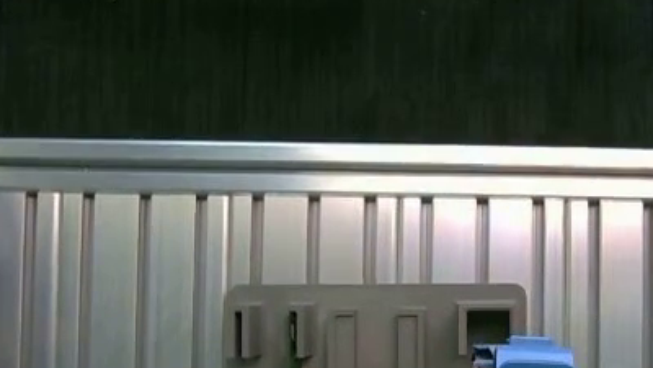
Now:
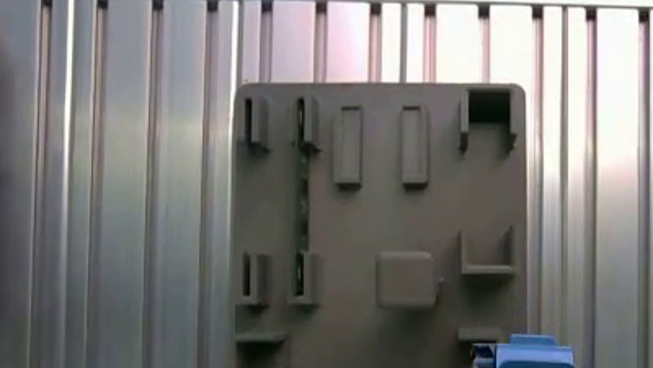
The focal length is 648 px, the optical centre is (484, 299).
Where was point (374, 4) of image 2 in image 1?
[369, 197]
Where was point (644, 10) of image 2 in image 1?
[648, 201]
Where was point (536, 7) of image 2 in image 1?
[536, 199]
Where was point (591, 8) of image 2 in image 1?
[594, 200]
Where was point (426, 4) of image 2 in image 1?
[423, 197]
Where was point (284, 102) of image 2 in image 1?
[276, 308]
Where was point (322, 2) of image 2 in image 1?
[315, 196]
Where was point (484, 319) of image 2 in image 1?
out of view
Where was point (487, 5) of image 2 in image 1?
[486, 198]
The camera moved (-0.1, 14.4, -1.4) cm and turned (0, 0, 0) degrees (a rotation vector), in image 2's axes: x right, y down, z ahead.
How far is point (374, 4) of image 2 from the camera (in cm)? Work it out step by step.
Same point in image 1: (369, 197)
Lens distortion: small
With the camera's turn undone = (369, 197) rotated by (0, 0, 0) degrees = (369, 197)
Shift in y = 197 - 4 = 193 px
Pixels from centre = 197 - 299 = -102 px
Depth = (focal length · move down - pixels from centre · move ahead) / shift = (648 · 14.4 - (-102) · (-1.4)) / 193 = (9331.2 - 142.8) / 193 = 9188.4 / 193 = 47.6 cm
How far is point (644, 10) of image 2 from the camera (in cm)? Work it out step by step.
Same point in image 1: (648, 201)
Lens distortion: small
With the camera's turn undone = (648, 201) rotated by (0, 0, 0) degrees = (648, 201)
Shift in y = 201 - 10 = 191 px
Pixels from centre = 201 - 299 = -98 px
Depth = (focal length · move down - pixels from centre · move ahead) / shift = (648 · 14.4 - (-98) · (-1.4)) / 191 = (9331.2 - 137.2) / 191 = 9194 / 191 = 48.1 cm
